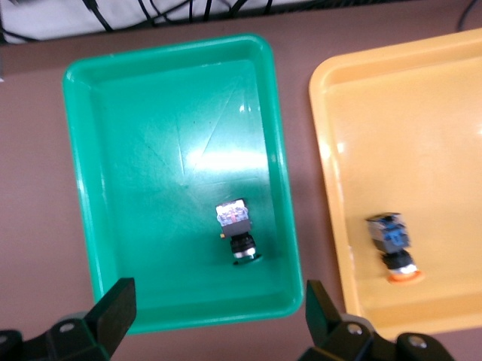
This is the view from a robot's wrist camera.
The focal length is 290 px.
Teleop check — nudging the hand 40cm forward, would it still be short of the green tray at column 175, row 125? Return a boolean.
false
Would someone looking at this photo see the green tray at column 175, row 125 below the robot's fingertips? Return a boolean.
false
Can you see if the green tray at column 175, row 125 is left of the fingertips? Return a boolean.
true
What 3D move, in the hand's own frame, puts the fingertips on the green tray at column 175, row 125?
left 7.2cm, up 10.6cm and forward 21.5cm
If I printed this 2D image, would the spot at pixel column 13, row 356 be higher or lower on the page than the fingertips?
lower
